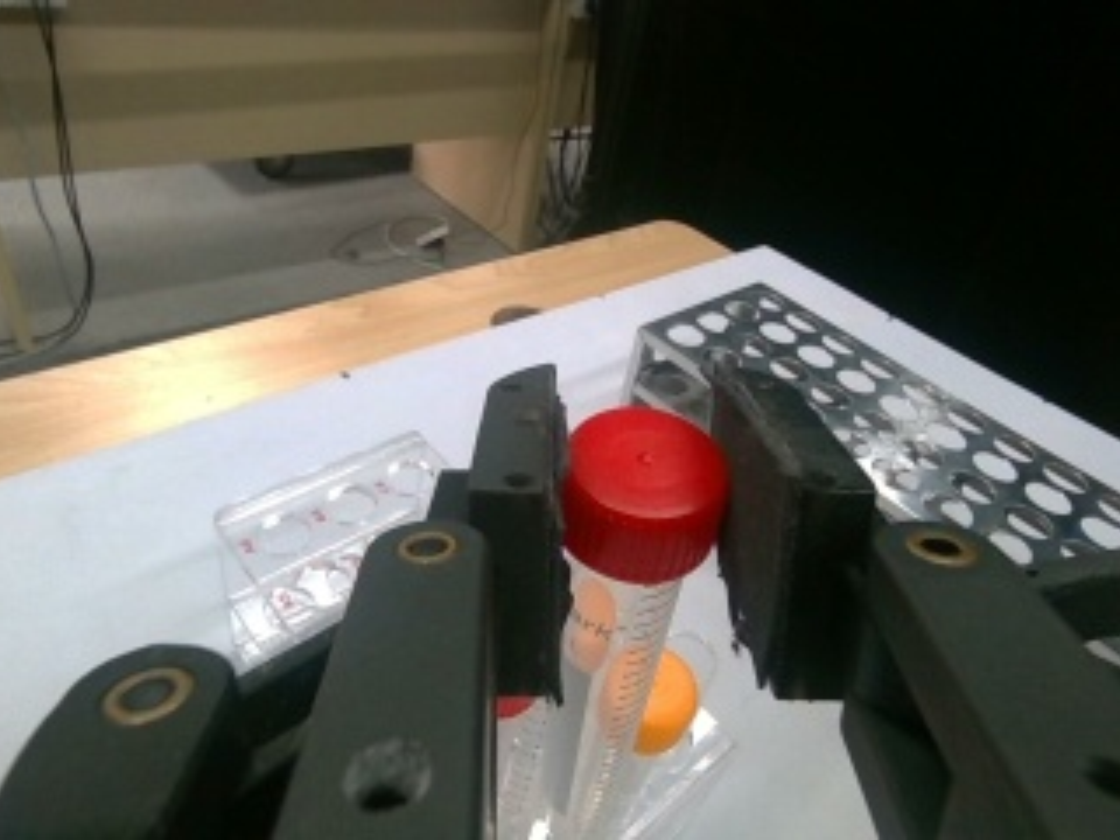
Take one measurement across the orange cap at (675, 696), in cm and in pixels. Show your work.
Actual span ≈ 1.8 cm
Edges: (659, 749), (685, 665)
Span in pixels = √((685 − 659)² + (749 − 665)²) = 88 px
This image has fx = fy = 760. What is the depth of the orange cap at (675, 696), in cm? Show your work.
Depth = focal length × actual span ÷ span in pixels = 760 × 1.8 ÷ 88 = 15.5 cm
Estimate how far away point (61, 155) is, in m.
1.240
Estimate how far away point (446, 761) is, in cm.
4.9
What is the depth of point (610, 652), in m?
0.100
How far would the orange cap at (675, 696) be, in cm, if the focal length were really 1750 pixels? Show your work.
Depth = focal length × actual span ÷ span in pixels = 1750 × 1.8 ÷ 88 = 35.8 cm
